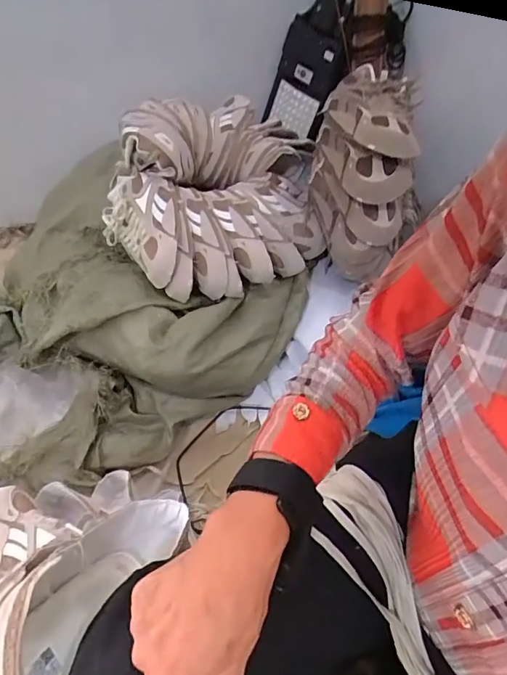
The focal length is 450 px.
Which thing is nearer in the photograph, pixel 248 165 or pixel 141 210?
pixel 141 210

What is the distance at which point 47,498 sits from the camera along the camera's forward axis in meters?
0.651

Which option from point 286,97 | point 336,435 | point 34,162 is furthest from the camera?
point 286,97

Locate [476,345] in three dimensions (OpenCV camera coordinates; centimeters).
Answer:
(10.9, 0.4, 21.9)

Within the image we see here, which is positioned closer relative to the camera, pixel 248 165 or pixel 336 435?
pixel 336 435

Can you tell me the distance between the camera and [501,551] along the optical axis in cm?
21.6

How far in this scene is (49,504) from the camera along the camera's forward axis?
650 millimetres

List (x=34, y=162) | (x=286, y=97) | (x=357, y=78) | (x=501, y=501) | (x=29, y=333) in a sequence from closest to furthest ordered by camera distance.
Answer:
(x=501, y=501) → (x=357, y=78) → (x=29, y=333) → (x=34, y=162) → (x=286, y=97)

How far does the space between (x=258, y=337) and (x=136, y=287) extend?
243 millimetres

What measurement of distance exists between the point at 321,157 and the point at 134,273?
41.1 centimetres

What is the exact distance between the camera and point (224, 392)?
855 millimetres

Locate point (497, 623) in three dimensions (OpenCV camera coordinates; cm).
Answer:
(12.6, 14.7, 23.1)

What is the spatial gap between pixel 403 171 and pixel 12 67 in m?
0.614

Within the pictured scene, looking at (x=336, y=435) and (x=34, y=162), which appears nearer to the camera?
(x=336, y=435)

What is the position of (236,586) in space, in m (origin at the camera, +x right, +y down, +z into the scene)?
(-0.010, 0.144, 0.260)

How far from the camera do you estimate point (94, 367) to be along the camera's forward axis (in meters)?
0.844

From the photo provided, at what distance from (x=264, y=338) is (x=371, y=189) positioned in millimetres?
314

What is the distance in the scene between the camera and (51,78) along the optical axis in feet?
2.261

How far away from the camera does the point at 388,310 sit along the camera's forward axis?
1.034 ft

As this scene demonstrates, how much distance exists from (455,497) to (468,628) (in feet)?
0.281

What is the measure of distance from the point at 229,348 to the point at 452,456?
1.921ft

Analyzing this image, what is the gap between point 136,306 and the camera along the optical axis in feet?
2.604

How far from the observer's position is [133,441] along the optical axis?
0.841 m
